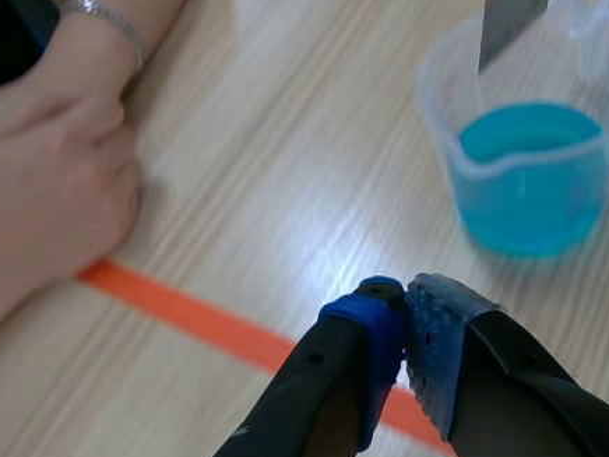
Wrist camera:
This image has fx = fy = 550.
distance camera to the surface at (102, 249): 35 cm
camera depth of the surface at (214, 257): 33 cm
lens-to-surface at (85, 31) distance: 42 cm
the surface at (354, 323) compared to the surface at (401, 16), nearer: The surface at (354, 323)
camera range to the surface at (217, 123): 40 cm
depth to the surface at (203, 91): 43 cm
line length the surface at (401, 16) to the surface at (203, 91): 16 cm
